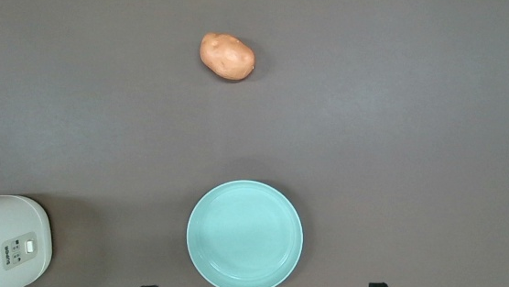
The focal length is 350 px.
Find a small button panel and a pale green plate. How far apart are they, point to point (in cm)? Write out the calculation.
Small button panel: at (20, 251), depth ≈ 54.0 cm
Pale green plate: at (245, 236), depth ≈ 62.4 cm
Difference across the image ≈ 33.9 cm
Depth difference = 62.4 - 54.0 = 8.4 cm
Total distance = √(difference across the image² + depth difference²) = √(33.9² + 8.4²) = 34.9 cm
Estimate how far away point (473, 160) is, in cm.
62.0
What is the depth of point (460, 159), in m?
0.620
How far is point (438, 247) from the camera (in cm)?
63.0
